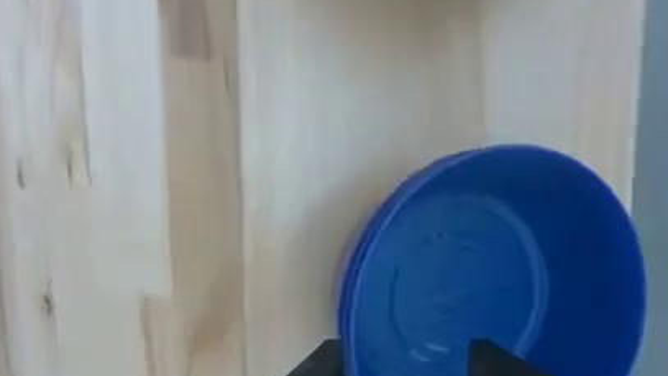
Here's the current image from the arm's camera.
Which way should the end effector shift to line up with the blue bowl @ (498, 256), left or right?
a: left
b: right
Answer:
b
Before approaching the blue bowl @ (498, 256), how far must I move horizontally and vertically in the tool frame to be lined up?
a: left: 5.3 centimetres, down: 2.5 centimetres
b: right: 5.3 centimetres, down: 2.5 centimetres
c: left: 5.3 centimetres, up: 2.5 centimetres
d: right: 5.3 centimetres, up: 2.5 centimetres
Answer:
b
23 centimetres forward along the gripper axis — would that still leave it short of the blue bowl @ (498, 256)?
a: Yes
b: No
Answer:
b
